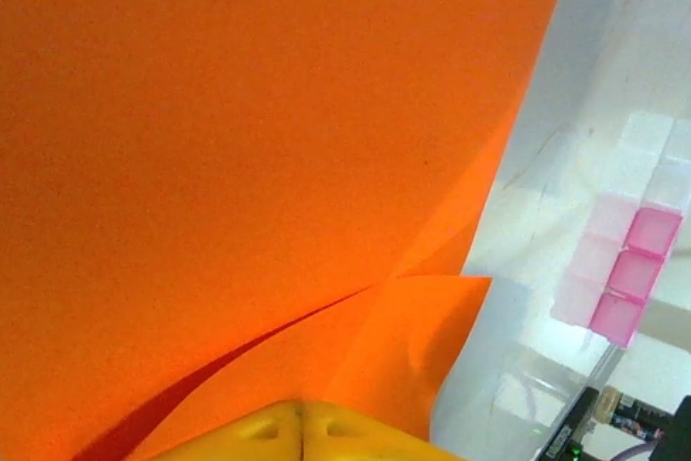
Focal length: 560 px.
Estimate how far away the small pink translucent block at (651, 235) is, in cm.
34.8
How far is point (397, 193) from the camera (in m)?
0.10
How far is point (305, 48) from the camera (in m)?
0.07
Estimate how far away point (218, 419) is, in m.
0.08
